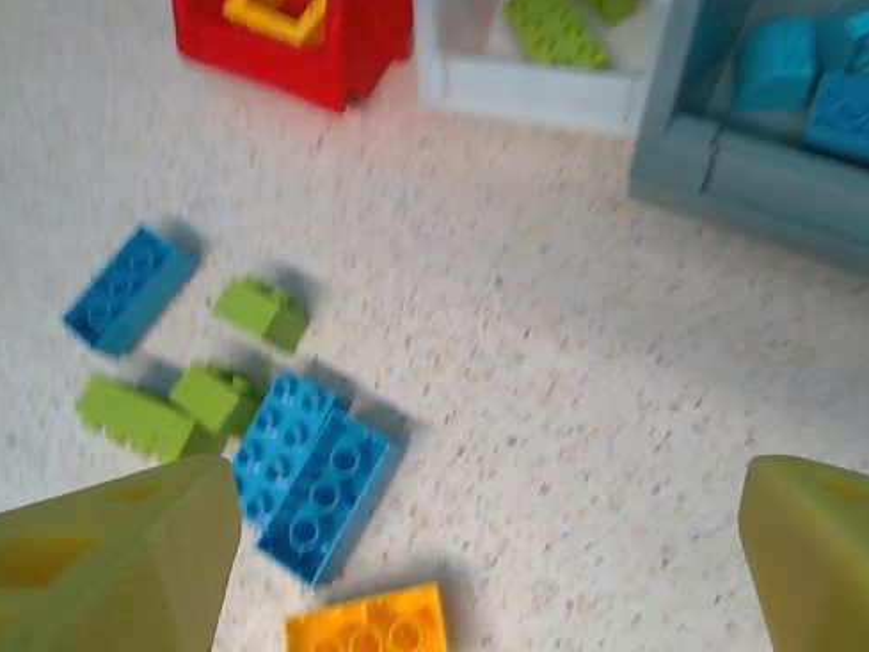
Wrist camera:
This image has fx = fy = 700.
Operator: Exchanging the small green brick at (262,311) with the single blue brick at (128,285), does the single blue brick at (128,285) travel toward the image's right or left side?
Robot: right
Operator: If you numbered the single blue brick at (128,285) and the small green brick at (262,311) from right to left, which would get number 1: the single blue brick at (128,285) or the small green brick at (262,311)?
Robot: the small green brick
